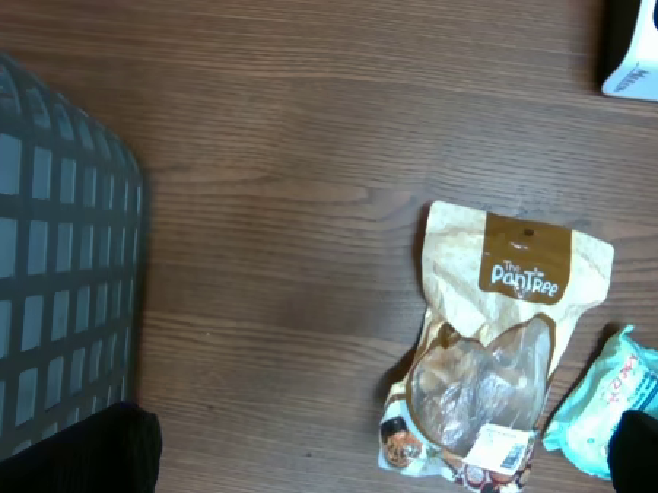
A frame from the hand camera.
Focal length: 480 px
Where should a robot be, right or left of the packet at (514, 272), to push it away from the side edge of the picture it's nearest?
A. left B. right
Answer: B. right
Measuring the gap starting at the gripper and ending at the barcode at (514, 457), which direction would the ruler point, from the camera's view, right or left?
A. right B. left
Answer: A. right
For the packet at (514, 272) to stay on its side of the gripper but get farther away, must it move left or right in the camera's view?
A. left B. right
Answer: B. right
